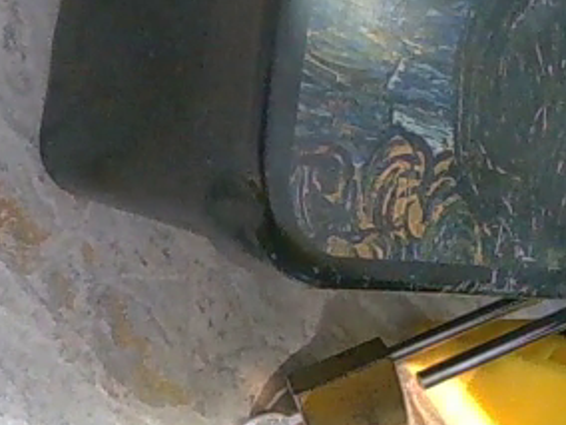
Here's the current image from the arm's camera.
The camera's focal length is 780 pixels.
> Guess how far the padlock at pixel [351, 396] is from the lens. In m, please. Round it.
It's roughly 0.20 m from the lens.
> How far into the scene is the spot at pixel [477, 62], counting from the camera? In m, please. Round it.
Its depth is about 0.11 m.
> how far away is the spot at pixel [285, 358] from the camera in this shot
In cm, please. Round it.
21 cm or so.
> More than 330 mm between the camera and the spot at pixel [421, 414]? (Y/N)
N
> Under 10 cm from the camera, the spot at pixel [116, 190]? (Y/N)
N
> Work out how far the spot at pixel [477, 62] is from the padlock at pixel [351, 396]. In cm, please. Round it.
Best guess: 11 cm.
